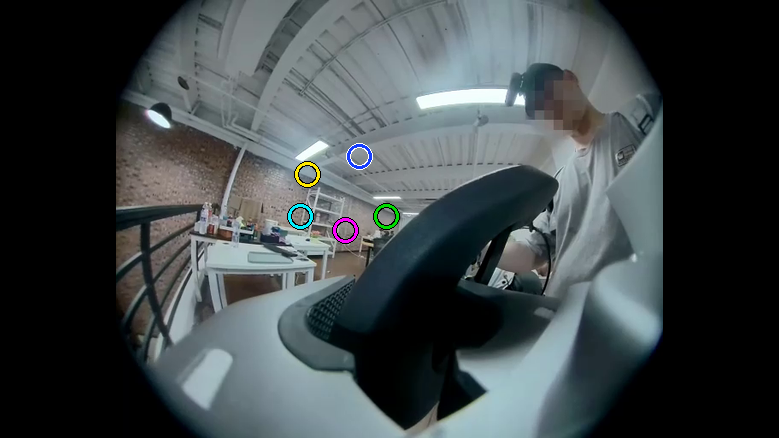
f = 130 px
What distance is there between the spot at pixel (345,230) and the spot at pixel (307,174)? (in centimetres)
It's about 249 centimetres.
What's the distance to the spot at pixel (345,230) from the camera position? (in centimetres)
Maybe 489 centimetres.
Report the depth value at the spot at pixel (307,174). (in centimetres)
335 centimetres from the camera.
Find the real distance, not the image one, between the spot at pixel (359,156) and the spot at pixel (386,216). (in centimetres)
approx 384 centimetres
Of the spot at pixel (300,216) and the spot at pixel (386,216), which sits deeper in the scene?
The spot at pixel (386,216).
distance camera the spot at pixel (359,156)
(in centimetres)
324 centimetres, roughly.
